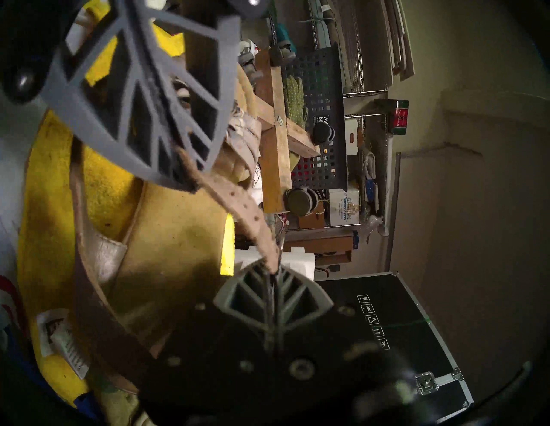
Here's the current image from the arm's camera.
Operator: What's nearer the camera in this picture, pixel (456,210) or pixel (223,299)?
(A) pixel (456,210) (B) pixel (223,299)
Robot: B
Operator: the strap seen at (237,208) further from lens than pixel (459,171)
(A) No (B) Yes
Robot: A
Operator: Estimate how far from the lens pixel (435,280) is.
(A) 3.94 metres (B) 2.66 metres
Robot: B
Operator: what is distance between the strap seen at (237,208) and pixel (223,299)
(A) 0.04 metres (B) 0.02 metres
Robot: A
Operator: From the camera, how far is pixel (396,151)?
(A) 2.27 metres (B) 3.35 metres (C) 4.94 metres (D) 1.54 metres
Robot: A
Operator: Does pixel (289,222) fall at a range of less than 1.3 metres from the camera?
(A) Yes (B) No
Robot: B
